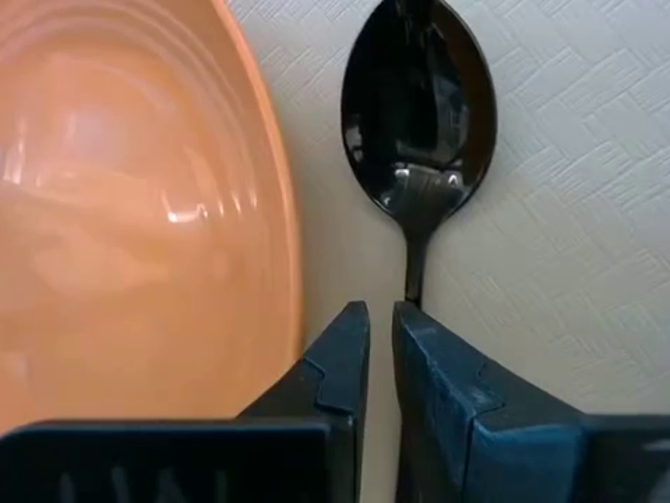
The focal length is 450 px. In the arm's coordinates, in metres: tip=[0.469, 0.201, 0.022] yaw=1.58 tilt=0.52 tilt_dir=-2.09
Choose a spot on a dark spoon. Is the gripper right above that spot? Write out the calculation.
Dark spoon: at (418, 91)
Going straight down, the gripper lands at: (410, 313)
Error right in the picture ≈ 0.002 m
Error up in the picture ≈ 0.058 m
Picture right, in the arm's axes = (cos(yaw), sin(yaw)) = (cos(1.58), sin(1.58)) = (-0.009, 1.000)
Picture up, in the arm's axes = (-sin(yaw), cos(yaw)) = (-1.000, -0.009)
Move = error right * picture right + error up * picture up = 0.002 * (-0.009, 1.000) + 0.058 * (-1.000, -0.009) = (-0.058, 0.001) m
Goal = tip + move = (0.469, 0.201) + (-0.058, 0.001) = (0.411, 0.202) m
Length of the move = sqrt((-0.058)^2 + 0.001^2) = 0.058 m
Lined up (within 0.02 m)? 0.058 >= 0.02, so no
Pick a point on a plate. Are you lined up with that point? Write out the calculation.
Plate: at (101, 249)
Going straight down, the gripper lands at: (410, 313)
Error right in the picture ≈ -0.113 m
Error up in the picture ≈ 0.014 m
Picture right, in the arm's axes = (cos(yaw), sin(yaw)) = (cos(1.58), sin(1.58)) = (-0.009, 1.000)
Picture up, in the arm's axes = (-sin(yaw), cos(yaw)) = (-1.000, -0.009)
Move = error right * picture right + error up * picture up = -0.113 * (-0.009, 1.000) + 0.014 * (-1.000, -0.009) = (-0.013, -0.113) m
Goal = tip + move = (0.469, 0.201) + (-0.013, -0.113) = (0.456, 0.088) m
Length of the move = sqrt((-0.013)^2 + (-0.113)^2) = 0.114 m
Lined up (within 0.02 m)? 0.114 >= 0.02, so no
